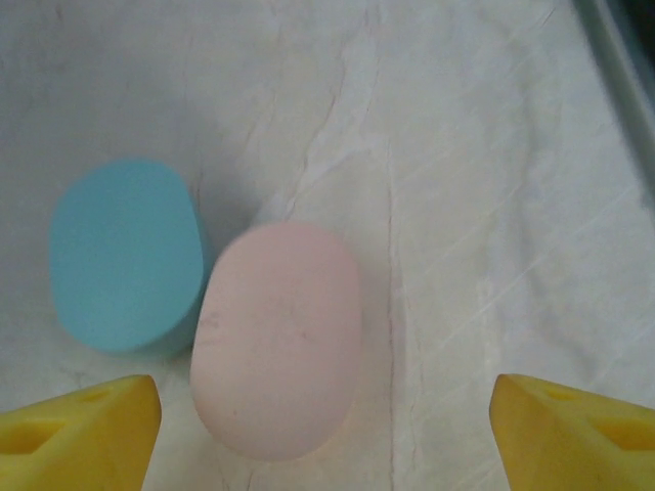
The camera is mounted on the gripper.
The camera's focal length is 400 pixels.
Question: From the camera's point of view, which is nearer: the spot at pixel <648, 231> or the blue case seen at <123, 268>?
Answer: the blue case seen at <123, 268>

Question: From the camera's point of view, which is nearer: the spot at pixel <518, 423> or the spot at pixel <74, 198>?
Answer: the spot at pixel <518, 423>

Question: Could you tell me how far apart the pink case seen at <276, 338> and the blue case seen at <123, 268> really are? No need to be exact.
Answer: approximately 45 millimeters

Question: Estimate the distance from the camera to the spot at pixel <311, 458>. No need to be exact.
Answer: approximately 106 millimeters

Question: I want to know how far the pink case seen at <276, 338> is from the camera. No need to be exact.
Answer: approximately 99 millimeters

Question: Please tell me the depth of the spot at pixel <219, 314> as seen from the camera. No need to be exact.
Answer: approximately 100 millimeters

Question: does the spot at pixel <616, 384> exceed 240 millimeters in distance from the camera
Answer: no

